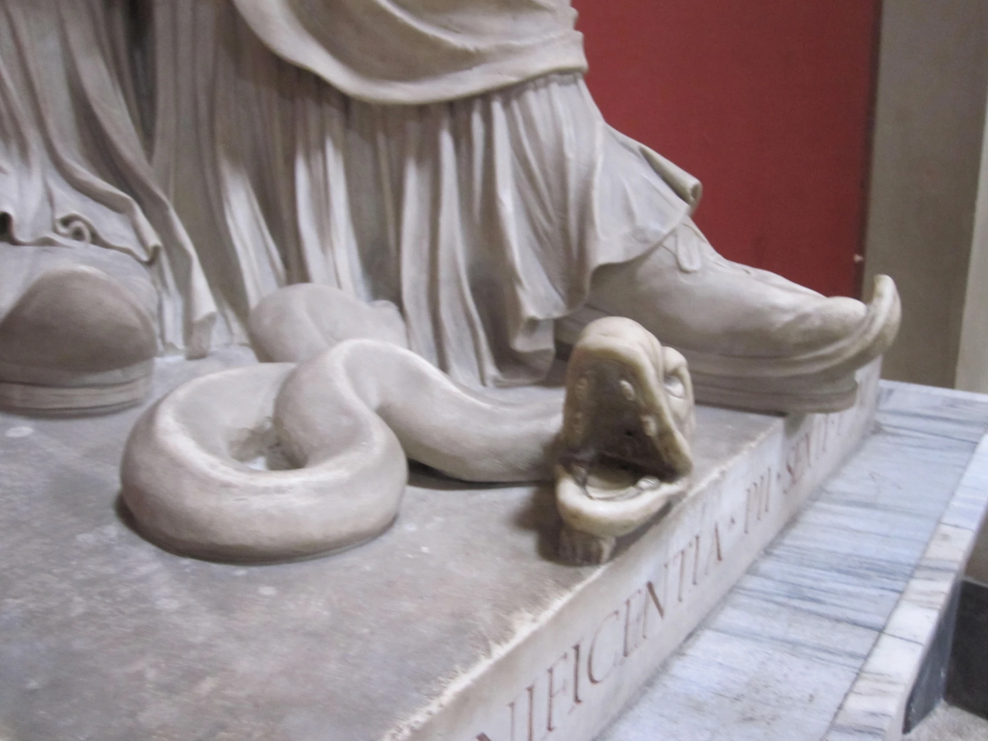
Prompt: Is the spot at pixel x=341, y=396 nearer to the camera than the marble boot at pixel x=747, y=326, or the other way round?
Response: spot at pixel x=341, y=396

Prompt: Are the camera and the spot at pixel x=104, y=199 more than 300 cm apart? Return a boolean.
Response: False

Prompt: I'd like the distance from the camera to the spot at pixel x=220, y=2. Use cm. Leave out the unit.
Response: 175

